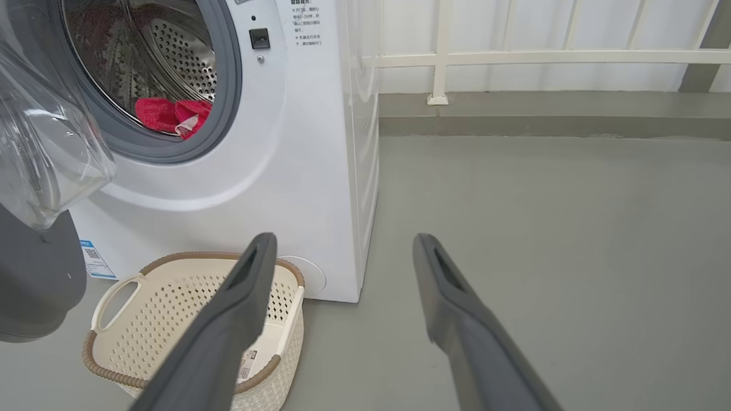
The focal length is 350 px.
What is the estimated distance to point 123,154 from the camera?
52.0cm

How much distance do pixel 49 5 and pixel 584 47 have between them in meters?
1.45

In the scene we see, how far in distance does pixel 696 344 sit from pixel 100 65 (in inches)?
43.31

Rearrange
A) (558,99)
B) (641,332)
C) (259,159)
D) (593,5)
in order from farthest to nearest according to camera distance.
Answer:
1. (558,99)
2. (593,5)
3. (641,332)
4. (259,159)

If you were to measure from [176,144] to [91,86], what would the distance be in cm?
19.6

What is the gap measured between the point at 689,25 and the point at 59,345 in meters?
1.92

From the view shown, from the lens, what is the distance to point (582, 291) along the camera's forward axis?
26.75 inches

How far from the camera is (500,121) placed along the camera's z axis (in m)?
1.23

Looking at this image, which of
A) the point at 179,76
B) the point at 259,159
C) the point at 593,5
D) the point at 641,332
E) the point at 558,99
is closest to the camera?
the point at 259,159

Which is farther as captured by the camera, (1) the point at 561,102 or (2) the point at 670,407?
(1) the point at 561,102

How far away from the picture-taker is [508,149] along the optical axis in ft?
3.77

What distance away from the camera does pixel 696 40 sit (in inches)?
45.33

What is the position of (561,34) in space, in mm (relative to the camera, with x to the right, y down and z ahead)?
(658, -580, 1193)

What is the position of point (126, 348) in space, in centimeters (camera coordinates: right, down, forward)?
(-37.3, 22.4, 51.2)

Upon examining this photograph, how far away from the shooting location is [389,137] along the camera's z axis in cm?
125.2

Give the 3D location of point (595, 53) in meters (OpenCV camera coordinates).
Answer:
(0.762, -0.505, 1.183)

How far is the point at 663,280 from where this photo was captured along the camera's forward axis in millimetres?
689

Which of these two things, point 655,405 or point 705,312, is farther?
point 705,312

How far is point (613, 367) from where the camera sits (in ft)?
1.84

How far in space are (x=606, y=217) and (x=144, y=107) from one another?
3.252 feet

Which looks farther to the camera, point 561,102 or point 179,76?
point 561,102

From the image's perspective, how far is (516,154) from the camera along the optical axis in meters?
1.11

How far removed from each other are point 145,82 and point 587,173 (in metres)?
1.15
